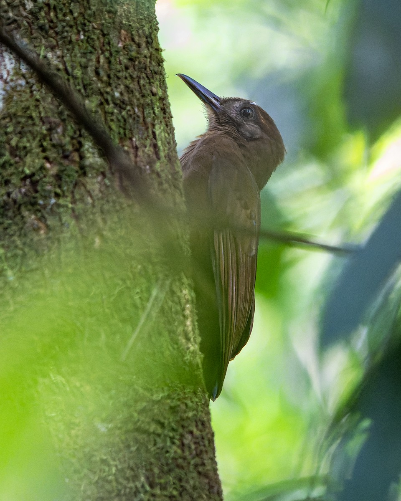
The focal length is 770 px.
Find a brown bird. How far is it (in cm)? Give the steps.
Pixel: (227, 221)
Edges: (212, 399), (232, 98)
Apparent size = sqrt((232 - 212)^2 + (399 - 98)^2) = 302 px
Actual size ≈ 17.5 cm
Distance from the camera = focal length * actual size / apparent size = 770 * 17.5 / 302 = 44.6 cm
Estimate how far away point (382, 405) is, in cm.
21.5
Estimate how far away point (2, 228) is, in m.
0.290
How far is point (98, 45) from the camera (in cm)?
31.9
